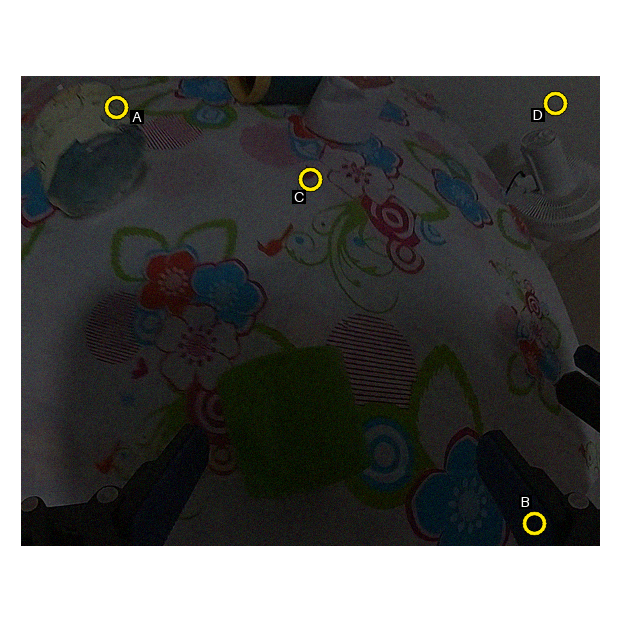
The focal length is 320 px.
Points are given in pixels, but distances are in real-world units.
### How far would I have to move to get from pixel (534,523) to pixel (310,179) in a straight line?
~23.7 cm.

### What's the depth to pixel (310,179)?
~22.7 cm.

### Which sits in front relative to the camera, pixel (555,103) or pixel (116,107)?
Pixel (116,107).

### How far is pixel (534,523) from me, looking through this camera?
~5.4 cm.

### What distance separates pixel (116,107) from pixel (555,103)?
~92.5 cm.

